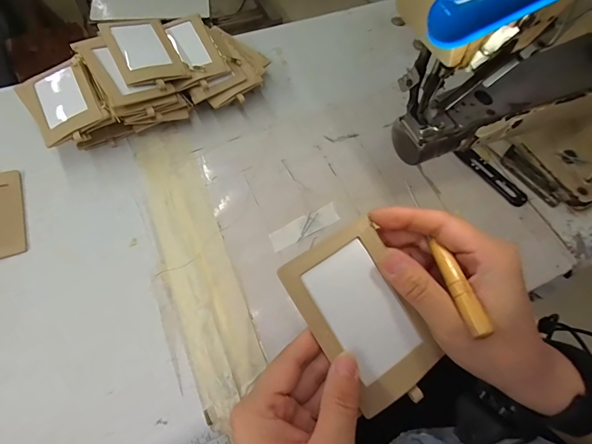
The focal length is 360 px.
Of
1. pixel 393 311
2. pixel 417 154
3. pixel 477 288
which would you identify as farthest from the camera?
pixel 417 154

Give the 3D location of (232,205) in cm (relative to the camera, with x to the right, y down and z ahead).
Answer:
(-7.4, -2.0, 42.6)

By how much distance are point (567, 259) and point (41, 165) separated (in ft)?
2.068

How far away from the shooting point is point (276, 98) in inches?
19.94

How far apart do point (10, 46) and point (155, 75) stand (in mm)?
951

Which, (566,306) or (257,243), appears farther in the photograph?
(566,306)

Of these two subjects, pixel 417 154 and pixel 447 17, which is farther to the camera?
pixel 417 154

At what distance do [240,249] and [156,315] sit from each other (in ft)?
0.354

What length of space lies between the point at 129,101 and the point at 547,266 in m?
0.509

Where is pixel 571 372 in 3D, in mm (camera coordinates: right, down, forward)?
(177, 97, 235)

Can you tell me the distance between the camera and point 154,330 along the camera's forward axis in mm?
359

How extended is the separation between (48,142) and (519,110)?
0.476m

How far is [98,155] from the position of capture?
44.7cm

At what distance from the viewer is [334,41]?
1.835 ft

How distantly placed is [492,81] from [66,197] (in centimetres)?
44.2

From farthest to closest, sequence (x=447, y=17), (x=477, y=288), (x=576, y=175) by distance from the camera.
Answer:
(x=576, y=175) > (x=477, y=288) > (x=447, y=17)

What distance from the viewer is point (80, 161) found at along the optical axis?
0.441m

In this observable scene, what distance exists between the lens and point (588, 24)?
37.5 centimetres

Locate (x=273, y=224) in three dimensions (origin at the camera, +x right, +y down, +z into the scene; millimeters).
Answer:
(-25, 3, 419)

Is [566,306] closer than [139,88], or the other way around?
[139,88]

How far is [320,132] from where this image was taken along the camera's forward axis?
479mm

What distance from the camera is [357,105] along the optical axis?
0.496 meters

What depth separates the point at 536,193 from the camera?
17.88 inches
